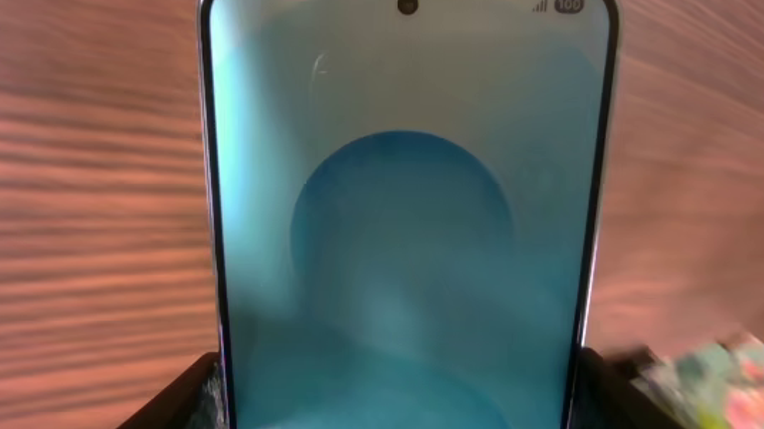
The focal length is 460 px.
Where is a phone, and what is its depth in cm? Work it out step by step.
Position in the image: (408, 84)
Edge pixels: (211, 218), (596, 218)
Size in the image = 596 - 211 = 385 px
Actual size ~ 6.5 cm
Depth = focal length * actual size / size in the image = 460 * 6.5 / 385 = 7.8 cm
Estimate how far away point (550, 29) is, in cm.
7.0
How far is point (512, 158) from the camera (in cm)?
7.6
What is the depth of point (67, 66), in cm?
9.4
